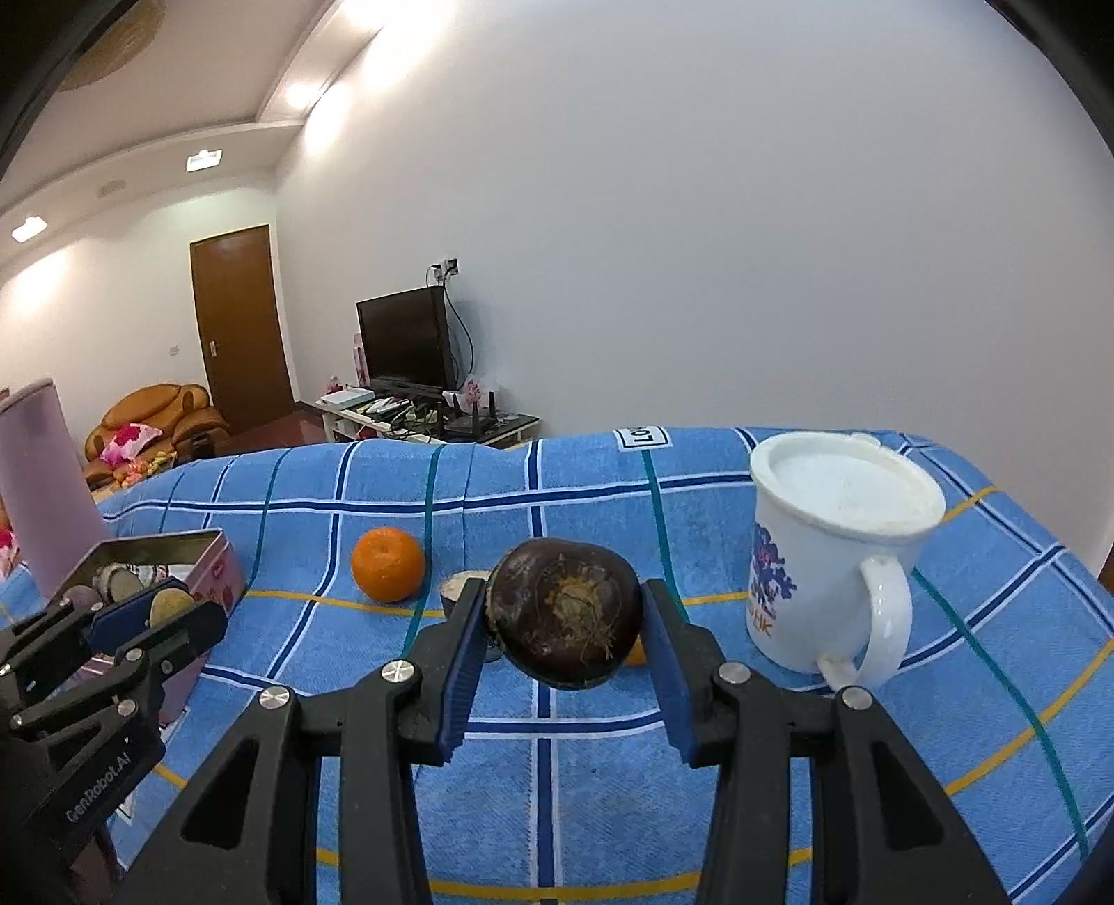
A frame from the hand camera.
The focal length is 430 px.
Q: Which way would you flick the white mug, right or left from the camera's view, to widen its gap to the dark round fruit near (562,610)?
a: left b: right
A: b
Q: Turning the camera which way, right or left, would fail to move the white mug toward the centre of the frame?
a: left b: right
A: a
